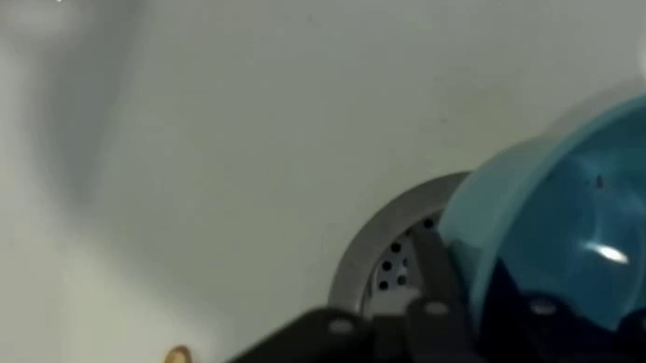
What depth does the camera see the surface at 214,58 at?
Roughly 226 millimetres
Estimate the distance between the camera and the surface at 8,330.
Roughly 236 millimetres
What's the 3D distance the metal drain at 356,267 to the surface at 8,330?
Roughly 122 millimetres
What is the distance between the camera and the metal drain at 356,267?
Roughly 244 millimetres
